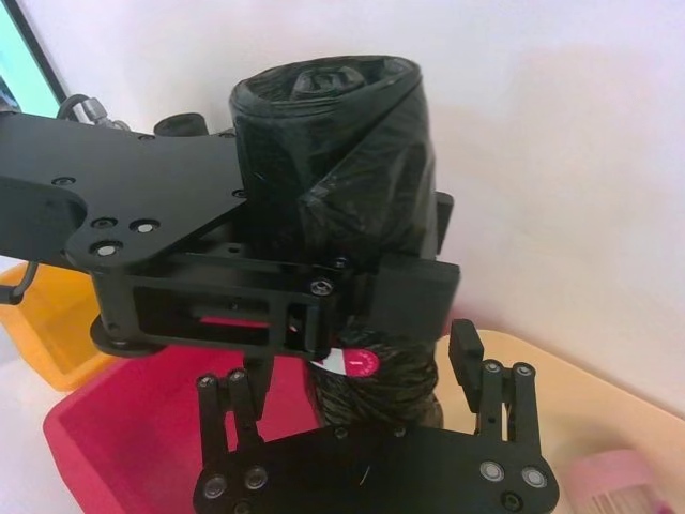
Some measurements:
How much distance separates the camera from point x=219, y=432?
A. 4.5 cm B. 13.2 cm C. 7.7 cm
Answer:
B
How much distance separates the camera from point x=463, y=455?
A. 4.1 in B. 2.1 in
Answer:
A
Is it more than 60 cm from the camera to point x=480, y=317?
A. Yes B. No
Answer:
B
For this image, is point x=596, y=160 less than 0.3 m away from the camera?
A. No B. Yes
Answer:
B
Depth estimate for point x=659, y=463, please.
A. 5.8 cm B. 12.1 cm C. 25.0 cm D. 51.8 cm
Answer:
C
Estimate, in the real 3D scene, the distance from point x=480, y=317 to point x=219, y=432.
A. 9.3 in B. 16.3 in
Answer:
A
